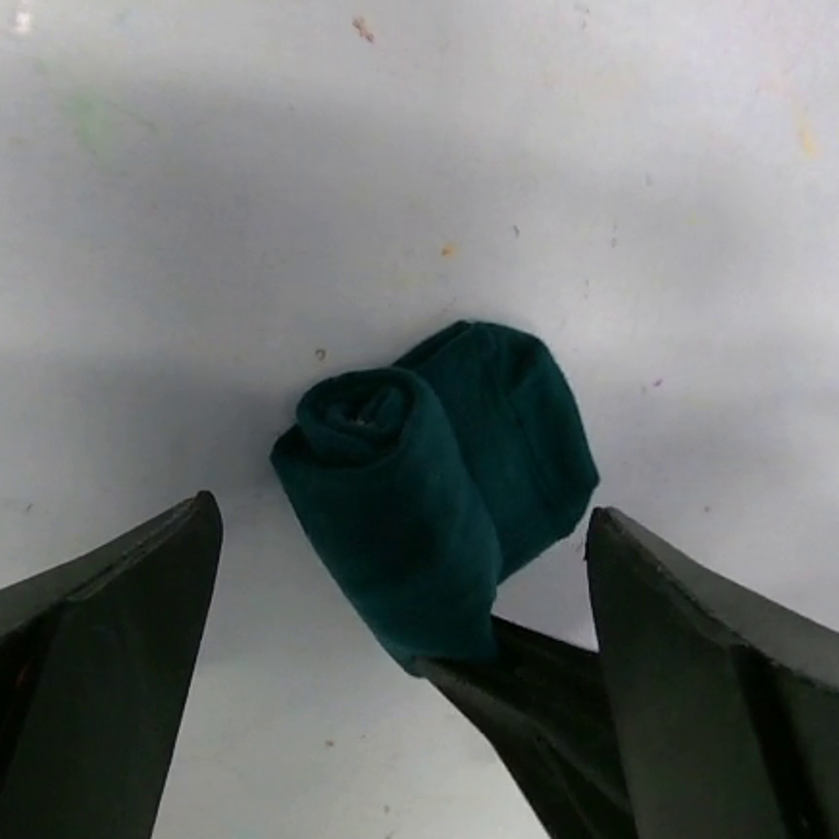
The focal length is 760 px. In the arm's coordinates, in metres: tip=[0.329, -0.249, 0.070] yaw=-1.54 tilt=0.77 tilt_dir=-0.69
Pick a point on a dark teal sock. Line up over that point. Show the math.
Dark teal sock: pixel (439, 468)
Going straight down, the gripper lands at: (327, 462)
Gap right in the picture ~ 0.026 m
Gap up in the picture ~ -0.003 m
Picture right, in the arm's axes = (cos(yaw), sin(yaw)) = (cos(-1.54), sin(-1.54)) = (0.031, -1.000)
Picture up, in the arm's axes = (-sin(yaw), cos(yaw)) = (1.000, 0.031)
Move = gap right * picture right + gap up * picture up = 0.026 * (0.031, -1.000) + (-0.003) * (1.000, 0.031) = (-0.002, -0.026) m
New position = tip + move = (0.329, -0.249) + (-0.002, -0.026) = (0.327, -0.275) m
Length of the move = sqrt((-0.002)**2 + (-0.026)**2) = 0.026 m
Lined up to begin with (within 0.02 m)? 0.026 >= 0.02, so no
